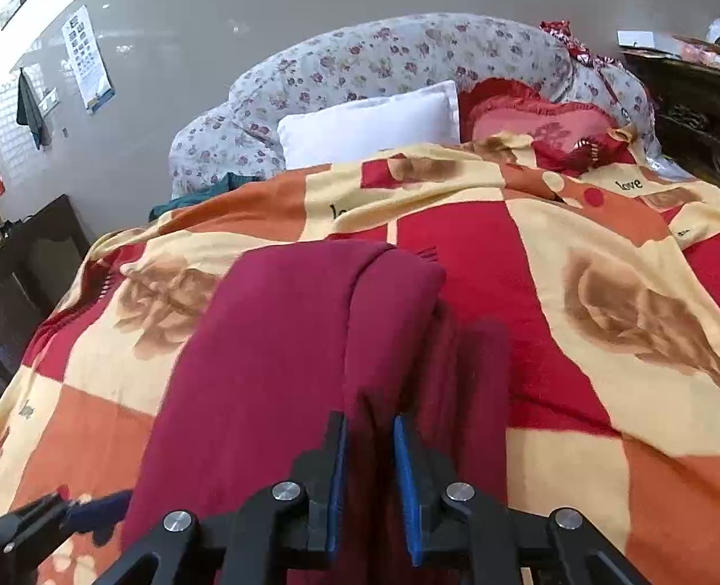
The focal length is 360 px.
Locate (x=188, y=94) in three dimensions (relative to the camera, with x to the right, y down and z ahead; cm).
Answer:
(-61.5, -72.8, 103.8)

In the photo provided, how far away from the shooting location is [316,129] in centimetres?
72.6

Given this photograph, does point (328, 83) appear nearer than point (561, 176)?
No

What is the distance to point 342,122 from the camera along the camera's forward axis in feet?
2.314

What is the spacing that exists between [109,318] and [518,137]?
75.3 centimetres

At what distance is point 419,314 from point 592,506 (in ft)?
0.422

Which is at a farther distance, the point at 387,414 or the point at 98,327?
the point at 98,327

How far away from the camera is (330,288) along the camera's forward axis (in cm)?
18.0

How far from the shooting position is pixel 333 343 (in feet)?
0.513

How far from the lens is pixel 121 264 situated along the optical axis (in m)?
0.451

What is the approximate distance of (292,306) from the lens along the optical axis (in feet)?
0.600

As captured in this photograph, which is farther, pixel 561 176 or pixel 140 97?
pixel 140 97

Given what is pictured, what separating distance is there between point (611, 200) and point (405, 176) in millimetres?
279

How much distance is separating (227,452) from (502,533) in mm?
119

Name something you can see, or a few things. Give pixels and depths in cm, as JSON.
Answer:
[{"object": "red cushion", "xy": [542, 132], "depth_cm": 61.0}, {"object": "floral headboard", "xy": [404, 57], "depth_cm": 69.5}, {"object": "white pillow", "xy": [375, 121], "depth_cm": 68.0}]

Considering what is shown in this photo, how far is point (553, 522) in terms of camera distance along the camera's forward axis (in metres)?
0.060

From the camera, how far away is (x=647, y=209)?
1.076ft

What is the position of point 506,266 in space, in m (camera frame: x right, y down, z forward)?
(0.126, -0.024, 0.289)
